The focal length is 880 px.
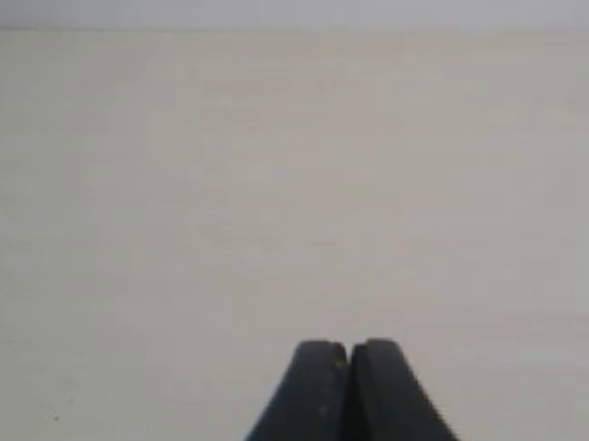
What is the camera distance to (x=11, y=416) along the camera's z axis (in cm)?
36.4

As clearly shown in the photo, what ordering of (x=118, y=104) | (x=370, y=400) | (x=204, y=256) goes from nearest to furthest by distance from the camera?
(x=370, y=400) → (x=204, y=256) → (x=118, y=104)

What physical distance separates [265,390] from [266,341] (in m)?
0.028

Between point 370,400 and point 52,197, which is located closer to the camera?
point 370,400

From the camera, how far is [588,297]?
420 millimetres

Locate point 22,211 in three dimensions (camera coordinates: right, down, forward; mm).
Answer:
(-143, -5, 476)

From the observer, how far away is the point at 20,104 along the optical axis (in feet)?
1.874

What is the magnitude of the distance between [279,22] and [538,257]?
0.311 metres

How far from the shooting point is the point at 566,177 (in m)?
0.504

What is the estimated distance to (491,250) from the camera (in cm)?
44.9

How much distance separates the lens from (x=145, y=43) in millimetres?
647

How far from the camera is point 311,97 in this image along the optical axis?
583 mm

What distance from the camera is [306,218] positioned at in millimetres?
470

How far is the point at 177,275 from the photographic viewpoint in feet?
1.420

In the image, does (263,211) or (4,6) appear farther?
(4,6)

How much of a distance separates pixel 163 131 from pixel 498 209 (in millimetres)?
210

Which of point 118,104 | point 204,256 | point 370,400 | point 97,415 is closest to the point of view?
point 370,400

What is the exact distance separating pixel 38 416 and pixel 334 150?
238 mm

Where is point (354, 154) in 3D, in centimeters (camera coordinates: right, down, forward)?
(3.6, -3.9, 52.3)

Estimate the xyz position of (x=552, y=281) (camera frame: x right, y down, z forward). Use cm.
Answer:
(12.7, 3.0, 43.0)

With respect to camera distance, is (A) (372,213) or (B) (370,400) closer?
(B) (370,400)

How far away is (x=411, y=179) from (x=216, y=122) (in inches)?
5.23

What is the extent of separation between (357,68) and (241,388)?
12.11 inches
